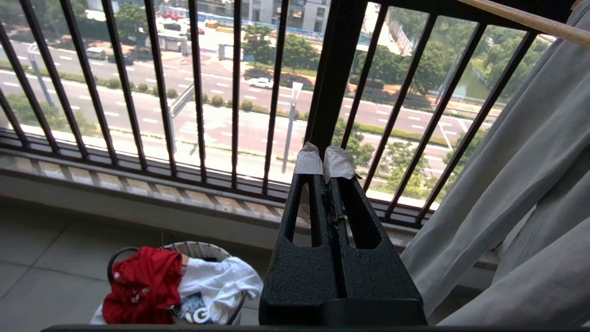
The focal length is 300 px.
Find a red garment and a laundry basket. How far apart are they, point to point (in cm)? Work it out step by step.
Red garment: at (146, 275), depth ≈ 78.1 cm
Laundry basket: at (201, 250), depth ≈ 98.0 cm
Offset in the image plane ≈ 8.3 cm
Depth offset = 98.0 - 78.1 = 19.9 cm
Distance = sqrt(offset in the image plane^2 + depth offset^2) = sqrt(8.3^2 + 19.9^2) = 21.6 cm
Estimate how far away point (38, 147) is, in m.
1.216
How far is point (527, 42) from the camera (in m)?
0.749
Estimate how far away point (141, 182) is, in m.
1.214
